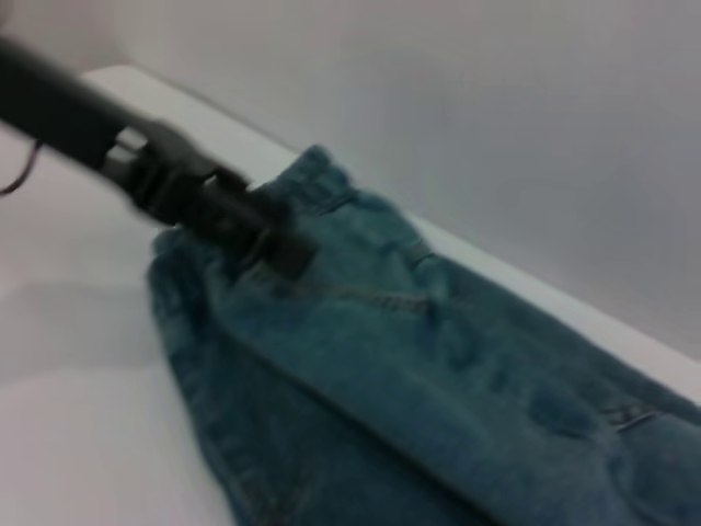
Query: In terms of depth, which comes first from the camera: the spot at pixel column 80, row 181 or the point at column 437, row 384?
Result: the point at column 437, row 384
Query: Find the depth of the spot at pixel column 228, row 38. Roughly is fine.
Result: 53 cm
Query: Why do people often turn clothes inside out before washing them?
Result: To help keep the colours from fading.
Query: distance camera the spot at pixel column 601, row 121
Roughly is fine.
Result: 33 cm
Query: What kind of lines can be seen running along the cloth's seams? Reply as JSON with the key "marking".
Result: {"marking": "stitching"}
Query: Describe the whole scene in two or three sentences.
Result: A crumpled piece of blue denim clothing lies on a white surface in front of a plain pale wall. A black mechanical arm with a gripper comes in from the left and reaches the top of the garment. The picture is rather blurry.
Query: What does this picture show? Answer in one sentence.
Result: A dark robotic gripper is reaching in from the left to a blue denim garment on a white surface.
